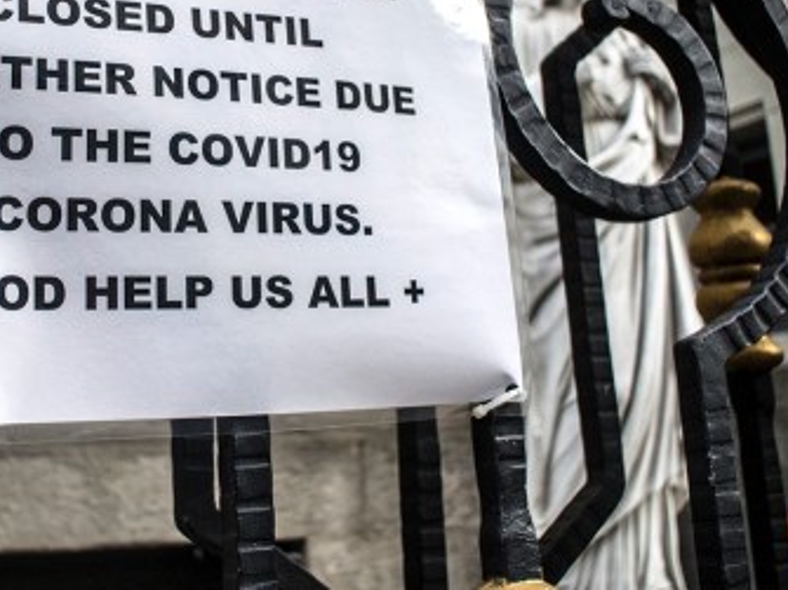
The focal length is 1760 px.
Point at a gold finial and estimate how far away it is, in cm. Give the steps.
Location: (732, 259)
Endpoints: (720, 177), (749, 372)
Size in pixels = √((749 − 720)² + (372 − 177)²) = 197 px
Actual size ≈ 9.5 cm
Depth = focal length × actual size / size in pixels = 1760 × 9.5 / 197 = 84.9 cm
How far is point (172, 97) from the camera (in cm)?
64.7
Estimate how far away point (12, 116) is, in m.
0.62
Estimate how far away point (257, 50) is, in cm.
66.7
